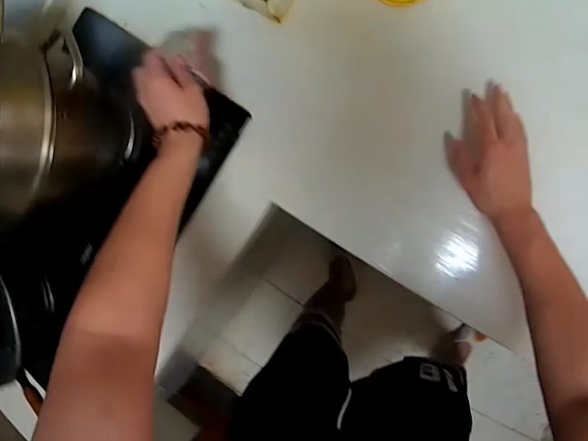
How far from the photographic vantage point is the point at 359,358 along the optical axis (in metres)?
1.547

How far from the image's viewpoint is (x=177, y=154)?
0.461 metres

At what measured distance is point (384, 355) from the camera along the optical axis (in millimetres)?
1487

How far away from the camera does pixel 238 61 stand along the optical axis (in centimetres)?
65.4

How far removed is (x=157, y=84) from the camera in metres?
0.477

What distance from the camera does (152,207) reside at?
1.369ft

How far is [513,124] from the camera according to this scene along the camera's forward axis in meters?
0.504

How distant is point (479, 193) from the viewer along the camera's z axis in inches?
19.30

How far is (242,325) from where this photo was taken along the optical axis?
4.769 feet

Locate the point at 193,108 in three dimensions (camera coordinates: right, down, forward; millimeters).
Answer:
(-116, -128, 486)

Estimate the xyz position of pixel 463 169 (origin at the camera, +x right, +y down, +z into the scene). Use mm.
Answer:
(212, -56, 517)

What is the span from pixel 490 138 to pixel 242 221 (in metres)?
0.381

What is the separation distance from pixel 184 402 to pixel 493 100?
1.424 m

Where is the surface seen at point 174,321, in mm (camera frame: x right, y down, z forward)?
(-201, 180, 725)
